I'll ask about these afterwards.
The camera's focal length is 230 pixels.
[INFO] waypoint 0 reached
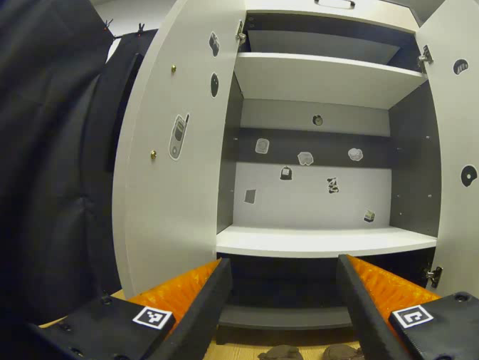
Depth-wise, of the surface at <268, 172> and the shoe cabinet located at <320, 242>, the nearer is the shoe cabinet located at <320, 242>.
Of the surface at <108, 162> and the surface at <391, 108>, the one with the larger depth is the surface at <108, 162>.
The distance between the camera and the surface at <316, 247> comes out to 41.7 cm.
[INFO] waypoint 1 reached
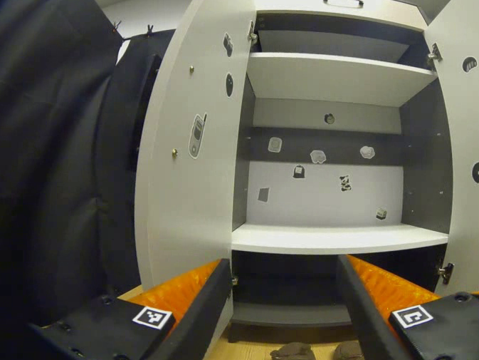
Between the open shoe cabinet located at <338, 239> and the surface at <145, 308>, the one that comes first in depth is the surface at <145, 308>.
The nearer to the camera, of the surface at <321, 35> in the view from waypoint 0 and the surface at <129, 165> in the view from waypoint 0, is the surface at <129, 165> in the view from waypoint 0.
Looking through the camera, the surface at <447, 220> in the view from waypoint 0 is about 30.8 cm away.
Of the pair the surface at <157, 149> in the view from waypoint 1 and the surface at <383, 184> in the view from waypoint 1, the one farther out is the surface at <383, 184> in the view from waypoint 1.
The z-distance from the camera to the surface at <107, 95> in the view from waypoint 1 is 87.6 cm.
